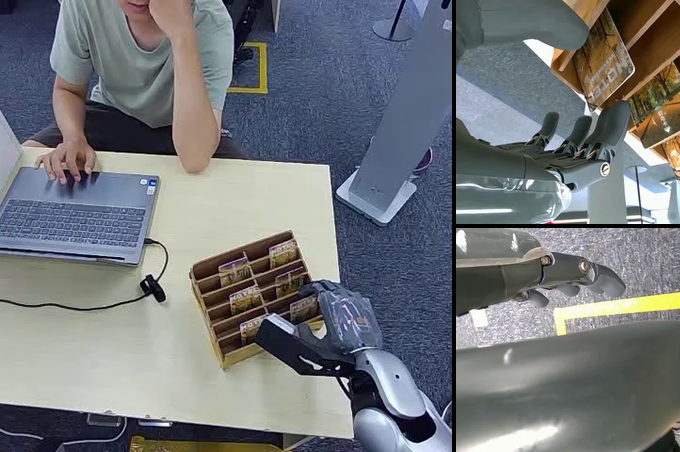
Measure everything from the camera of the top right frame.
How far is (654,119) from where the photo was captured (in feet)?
0.526

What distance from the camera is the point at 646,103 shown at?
16.8 centimetres

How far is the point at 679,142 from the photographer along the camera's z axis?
0.565ft

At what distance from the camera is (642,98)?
6.78 inches

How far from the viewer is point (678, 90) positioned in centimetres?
14.7
